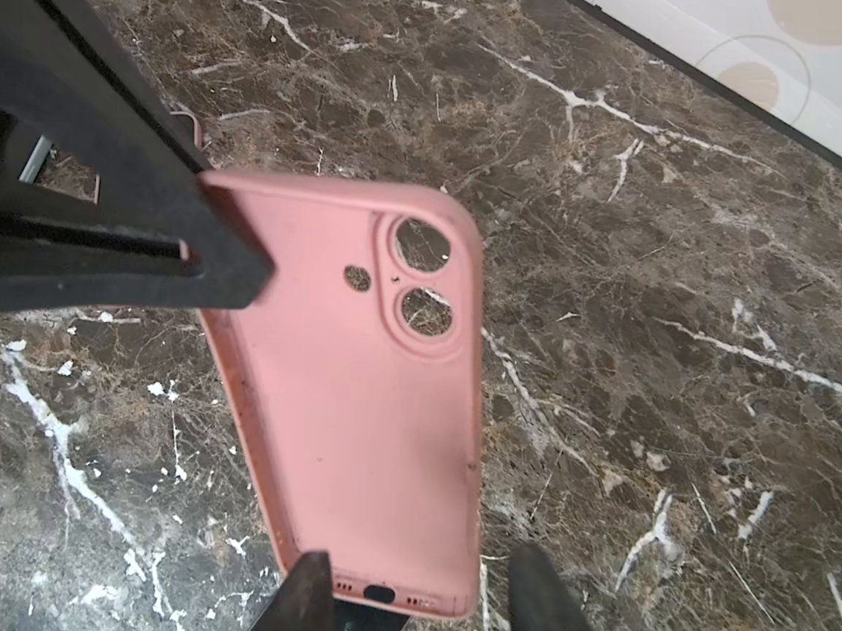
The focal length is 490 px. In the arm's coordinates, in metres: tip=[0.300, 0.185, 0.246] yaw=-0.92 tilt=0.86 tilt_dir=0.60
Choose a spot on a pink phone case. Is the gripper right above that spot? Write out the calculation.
Pink phone case: at (355, 397)
Spot straight below the gripper: (402, 546)
Gap right in the picture ≈ -0.016 m
Gap up in the picture ≈ 0.039 m
Picture right, in the arm's axes = (cos(yaw), sin(yaw)) = (cos(-0.92), sin(-0.92)) = (0.606, -0.796)
Picture up, in the arm's axes = (-sin(yaw), cos(yaw)) = (0.796, 0.606)
Move = gap right * picture right + gap up * picture up = -0.016 * (0.606, -0.796) + 0.039 * (0.796, 0.606) = (0.021, 0.036) m
Goal = tip + move = (0.300, 0.185) + (0.021, 0.036) = (0.321, 0.221) m
Distance to move = sqrt(0.021^2 + 0.036^2) = 0.042 m
Lined up (within 0.02 m)? 0.042 >= 0.02, so no
